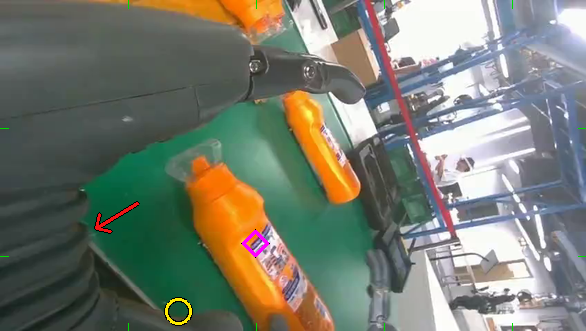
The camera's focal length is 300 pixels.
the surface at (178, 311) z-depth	28.3 cm
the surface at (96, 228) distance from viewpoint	24.1 cm
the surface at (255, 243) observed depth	31.5 cm
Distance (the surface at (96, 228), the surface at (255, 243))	14.4 cm
